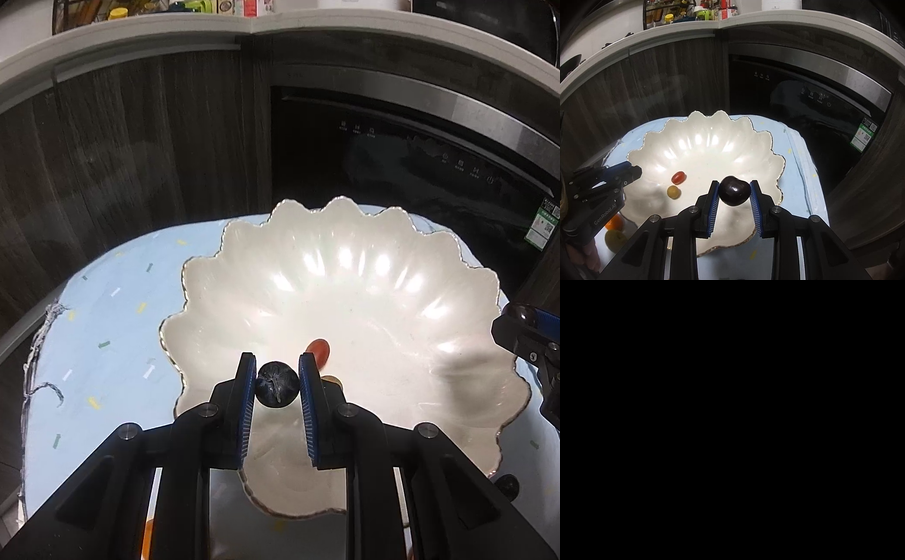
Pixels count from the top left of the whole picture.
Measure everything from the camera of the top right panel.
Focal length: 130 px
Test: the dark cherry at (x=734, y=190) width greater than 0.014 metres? yes
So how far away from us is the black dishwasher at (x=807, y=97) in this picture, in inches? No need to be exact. 12 inches
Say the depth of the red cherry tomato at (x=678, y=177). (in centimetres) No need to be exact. 23 centimetres
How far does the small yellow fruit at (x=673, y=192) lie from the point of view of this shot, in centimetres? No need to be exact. 20 centimetres
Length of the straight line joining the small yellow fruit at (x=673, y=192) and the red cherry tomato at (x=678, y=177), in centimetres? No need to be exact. 3 centimetres
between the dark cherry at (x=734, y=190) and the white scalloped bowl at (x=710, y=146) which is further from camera the white scalloped bowl
